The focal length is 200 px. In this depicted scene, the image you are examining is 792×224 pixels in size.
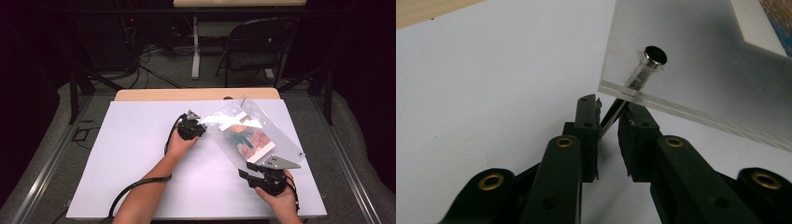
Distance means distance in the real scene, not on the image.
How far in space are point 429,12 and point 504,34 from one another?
86 mm

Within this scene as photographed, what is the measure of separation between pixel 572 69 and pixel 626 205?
0.10 metres

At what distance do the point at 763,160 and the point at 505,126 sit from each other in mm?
159

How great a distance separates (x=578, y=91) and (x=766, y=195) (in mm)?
112

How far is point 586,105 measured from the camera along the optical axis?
3.64 inches

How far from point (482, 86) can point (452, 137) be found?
0.130ft

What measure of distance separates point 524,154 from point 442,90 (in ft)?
0.25

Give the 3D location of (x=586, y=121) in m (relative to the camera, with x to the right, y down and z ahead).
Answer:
(-0.003, 0.004, 0.081)

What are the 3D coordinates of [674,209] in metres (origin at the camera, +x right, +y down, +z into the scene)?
(0.025, 0.030, 0.063)

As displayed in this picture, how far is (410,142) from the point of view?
0.369 ft

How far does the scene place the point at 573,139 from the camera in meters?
0.07

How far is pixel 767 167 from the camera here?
0.12m

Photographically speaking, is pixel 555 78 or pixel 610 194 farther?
pixel 555 78

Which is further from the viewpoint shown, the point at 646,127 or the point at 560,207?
the point at 646,127

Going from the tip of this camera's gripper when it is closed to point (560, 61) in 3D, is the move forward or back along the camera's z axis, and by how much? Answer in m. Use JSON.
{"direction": "forward", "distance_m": 0.044}

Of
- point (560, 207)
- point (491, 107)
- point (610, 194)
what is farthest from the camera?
point (491, 107)

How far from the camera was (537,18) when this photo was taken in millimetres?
186

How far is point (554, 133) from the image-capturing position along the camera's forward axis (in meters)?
0.12

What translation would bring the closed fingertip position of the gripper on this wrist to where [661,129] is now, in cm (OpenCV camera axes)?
(3.3, 0.3, 1.5)

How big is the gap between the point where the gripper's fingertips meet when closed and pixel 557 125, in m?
0.03

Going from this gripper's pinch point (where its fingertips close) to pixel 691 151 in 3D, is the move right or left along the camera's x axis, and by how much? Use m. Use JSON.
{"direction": "right", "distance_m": 0.023}

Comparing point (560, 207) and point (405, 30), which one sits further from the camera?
point (405, 30)

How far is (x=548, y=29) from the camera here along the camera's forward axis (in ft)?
0.58

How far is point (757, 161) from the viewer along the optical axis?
0.12 metres

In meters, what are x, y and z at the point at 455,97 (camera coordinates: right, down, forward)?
(-0.090, -0.010, 0.131)

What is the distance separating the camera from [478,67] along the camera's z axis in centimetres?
14.7

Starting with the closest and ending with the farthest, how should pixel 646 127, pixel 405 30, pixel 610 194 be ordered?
pixel 646 127
pixel 610 194
pixel 405 30
